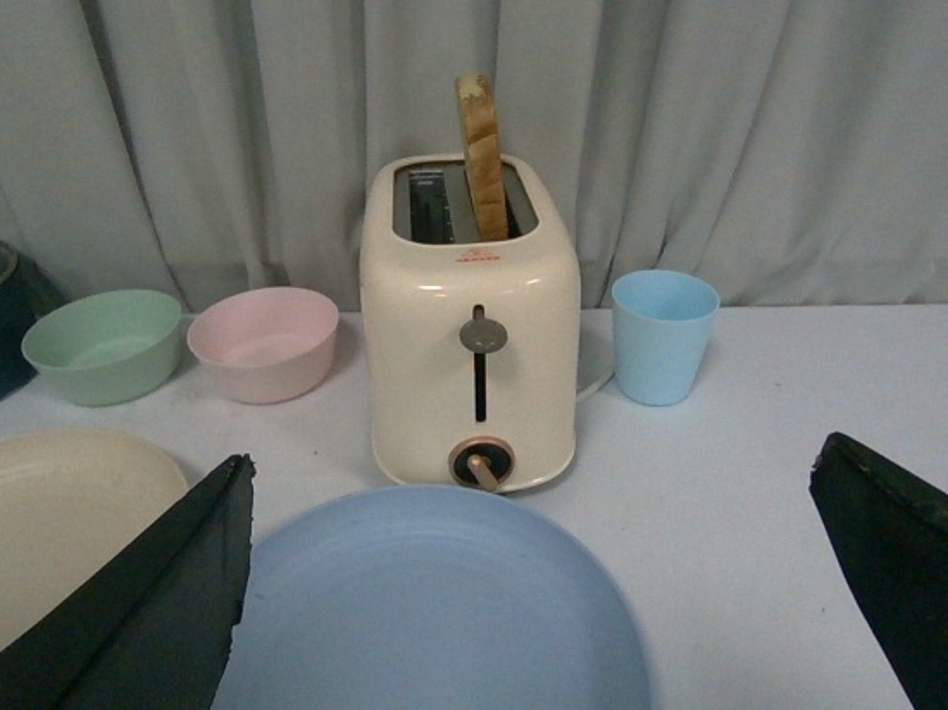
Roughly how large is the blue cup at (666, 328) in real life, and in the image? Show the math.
Actual span ≈ 10.1 cm
Edge pixels: (666, 271), (666, 404)
Span in pixels = 404 - 271 = 133 px
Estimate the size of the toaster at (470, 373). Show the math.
Actual span ≈ 17.6 cm
Edge pixels: (470, 205), (470, 485)
Span in pixels = 485 - 205 = 280 px
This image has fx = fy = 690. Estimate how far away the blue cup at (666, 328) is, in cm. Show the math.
Distance from the camera = focal length * actual span / span in pixels = 690 * 10.1 / 133 = 52.4 cm
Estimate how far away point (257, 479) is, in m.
0.458
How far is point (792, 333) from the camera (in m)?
0.596
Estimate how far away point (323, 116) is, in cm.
50.9
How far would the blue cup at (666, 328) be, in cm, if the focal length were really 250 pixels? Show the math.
Distance from the camera = focal length * actual span / span in pixels = 250 * 10.1 / 133 = 19.0 cm
